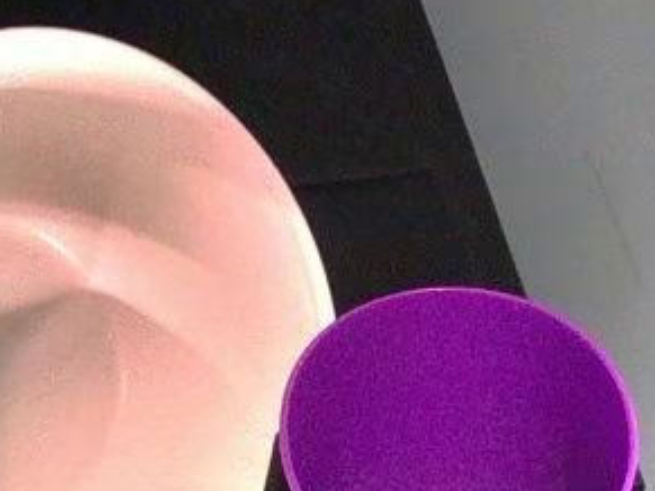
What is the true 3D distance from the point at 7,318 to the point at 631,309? roughly 613 millimetres
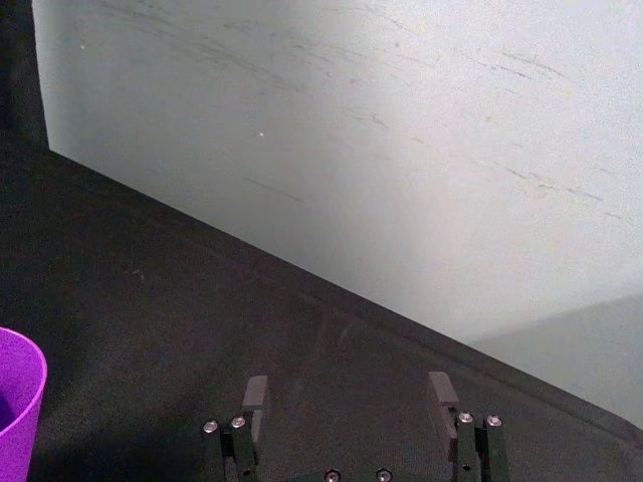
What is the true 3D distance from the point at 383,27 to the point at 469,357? roughly 485 millimetres
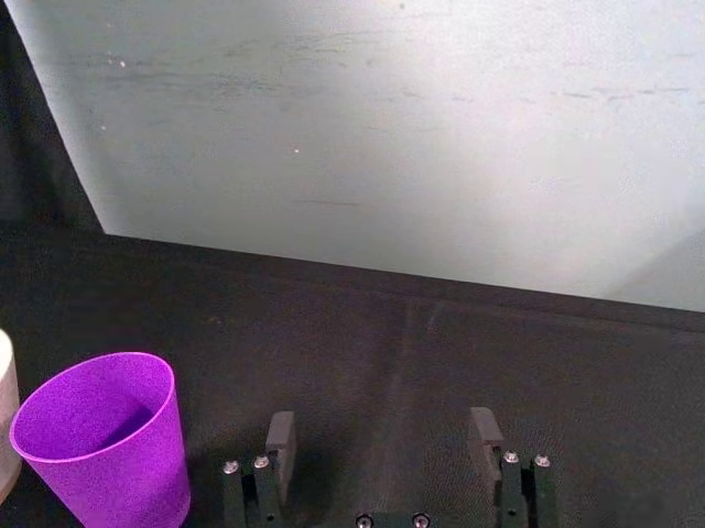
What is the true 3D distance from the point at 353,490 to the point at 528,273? roughly 567 millimetres
